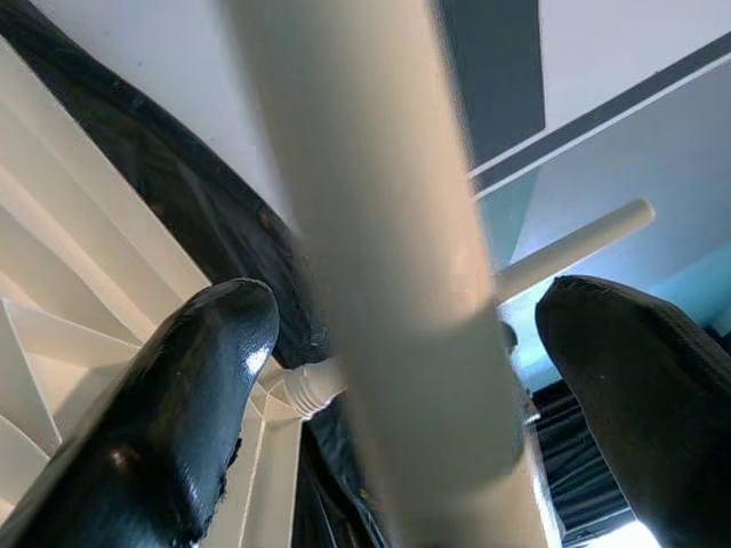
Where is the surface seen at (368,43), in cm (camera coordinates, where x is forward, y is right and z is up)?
(7.0, 0.0, 3.4)

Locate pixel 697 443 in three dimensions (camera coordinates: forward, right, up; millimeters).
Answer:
(61, 43, -23)

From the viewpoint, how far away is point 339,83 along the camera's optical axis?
70 millimetres

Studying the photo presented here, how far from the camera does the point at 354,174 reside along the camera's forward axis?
2.83 inches

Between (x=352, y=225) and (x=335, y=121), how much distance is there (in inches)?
0.63

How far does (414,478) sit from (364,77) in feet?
0.21

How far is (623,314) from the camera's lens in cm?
7.6

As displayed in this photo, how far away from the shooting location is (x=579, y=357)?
0.277 ft

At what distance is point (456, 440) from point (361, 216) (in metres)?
0.04

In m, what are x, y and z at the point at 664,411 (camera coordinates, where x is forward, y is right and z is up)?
(0.066, 0.042, -0.020)

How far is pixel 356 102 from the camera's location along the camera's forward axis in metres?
0.07

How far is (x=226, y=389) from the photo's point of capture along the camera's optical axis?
0.241 feet

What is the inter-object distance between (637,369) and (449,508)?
0.126 ft

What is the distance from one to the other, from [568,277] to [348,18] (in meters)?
0.06

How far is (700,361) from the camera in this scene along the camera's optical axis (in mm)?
64

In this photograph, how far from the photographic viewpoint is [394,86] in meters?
0.07

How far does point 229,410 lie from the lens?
0.246 feet

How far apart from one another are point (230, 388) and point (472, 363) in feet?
0.13
